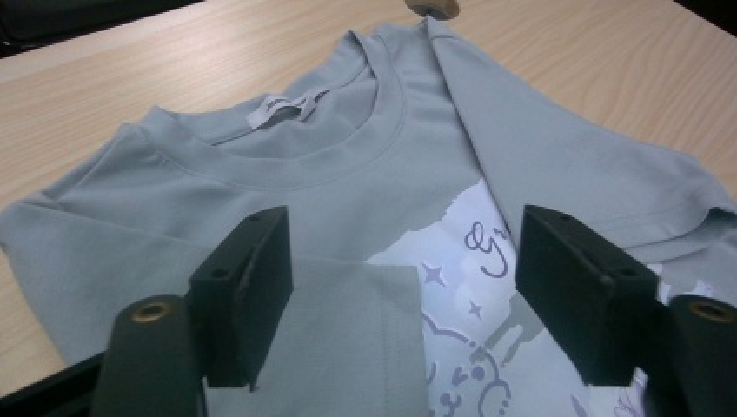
nearer item, pixel (308, 393) vs pixel (371, 112)	pixel (308, 393)
